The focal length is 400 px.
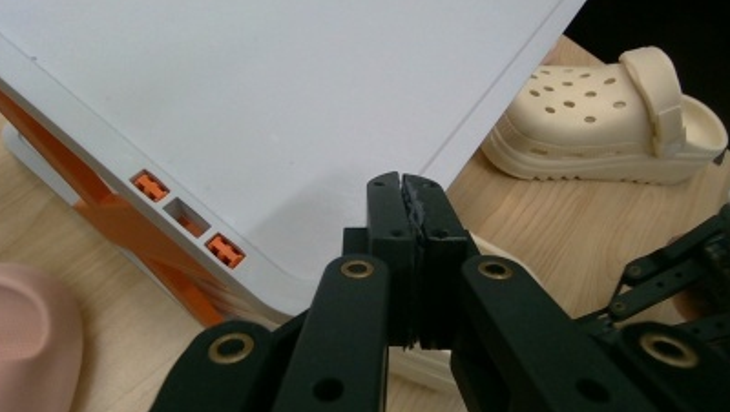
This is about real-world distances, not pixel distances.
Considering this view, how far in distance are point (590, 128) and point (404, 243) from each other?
1.025ft

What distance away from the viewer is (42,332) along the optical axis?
0.194m

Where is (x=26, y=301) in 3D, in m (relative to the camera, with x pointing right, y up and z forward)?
(-0.170, -0.048, 0.197)

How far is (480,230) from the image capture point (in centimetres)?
32.9

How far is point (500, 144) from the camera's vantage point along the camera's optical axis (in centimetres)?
34.1

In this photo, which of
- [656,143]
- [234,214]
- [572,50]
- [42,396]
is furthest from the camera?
[572,50]

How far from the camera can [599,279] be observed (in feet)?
1.100

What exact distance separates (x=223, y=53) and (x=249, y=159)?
0.168 feet

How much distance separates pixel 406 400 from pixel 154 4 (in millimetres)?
253

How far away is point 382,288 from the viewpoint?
69 mm

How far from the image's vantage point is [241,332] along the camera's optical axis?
0.201ft

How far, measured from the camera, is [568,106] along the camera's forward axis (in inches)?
13.15

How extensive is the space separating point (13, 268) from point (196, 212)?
16.7 centimetres

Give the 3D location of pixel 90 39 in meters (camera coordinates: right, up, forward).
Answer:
(-0.096, 0.058, 0.135)

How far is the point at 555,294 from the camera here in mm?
318

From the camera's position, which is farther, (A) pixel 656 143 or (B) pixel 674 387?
(A) pixel 656 143

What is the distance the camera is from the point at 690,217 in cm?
39.9

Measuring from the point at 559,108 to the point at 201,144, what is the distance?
295 mm

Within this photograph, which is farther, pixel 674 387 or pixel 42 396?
pixel 42 396

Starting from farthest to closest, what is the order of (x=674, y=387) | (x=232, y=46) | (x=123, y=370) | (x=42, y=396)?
(x=123, y=370)
(x=42, y=396)
(x=232, y=46)
(x=674, y=387)

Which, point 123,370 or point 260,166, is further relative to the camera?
point 123,370

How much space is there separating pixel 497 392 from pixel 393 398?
204 mm

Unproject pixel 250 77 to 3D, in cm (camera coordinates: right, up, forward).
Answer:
(-4.5, 5.1, 15.6)
